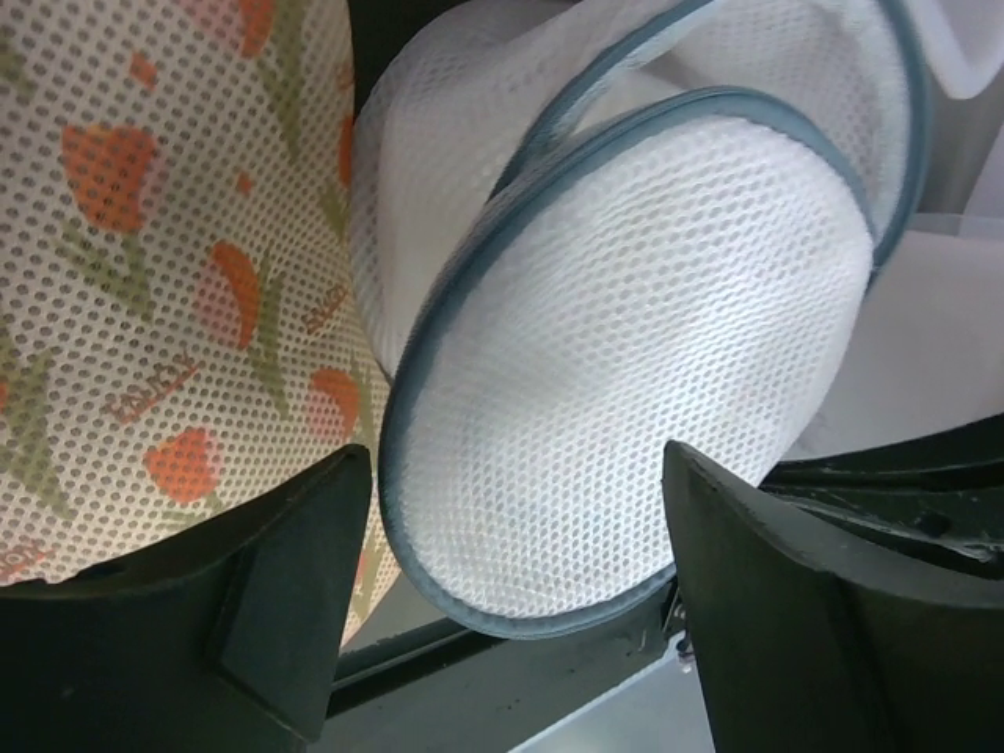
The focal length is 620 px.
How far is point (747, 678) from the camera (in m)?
0.094
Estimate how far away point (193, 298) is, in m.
0.153
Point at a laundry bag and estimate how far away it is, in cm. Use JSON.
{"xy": [632, 212], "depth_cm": 14.6}
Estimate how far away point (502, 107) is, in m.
0.161
